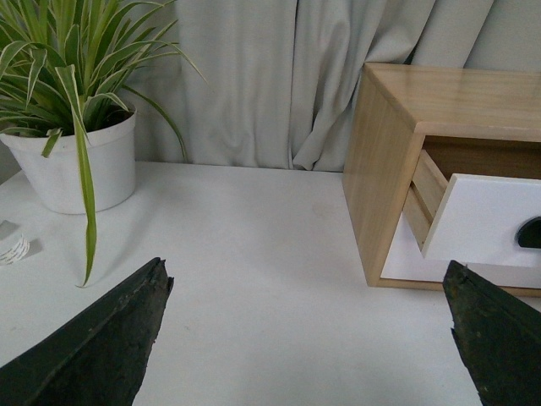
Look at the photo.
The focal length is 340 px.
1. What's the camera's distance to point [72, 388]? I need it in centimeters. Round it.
Its depth is about 6 centimeters.
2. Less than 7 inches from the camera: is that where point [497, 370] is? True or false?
True
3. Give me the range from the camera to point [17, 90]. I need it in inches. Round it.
It's 14 inches away.
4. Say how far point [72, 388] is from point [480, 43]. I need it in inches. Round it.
Around 25 inches, point to point.
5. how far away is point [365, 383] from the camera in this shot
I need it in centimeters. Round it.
31 centimeters.
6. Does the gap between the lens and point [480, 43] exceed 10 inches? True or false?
True
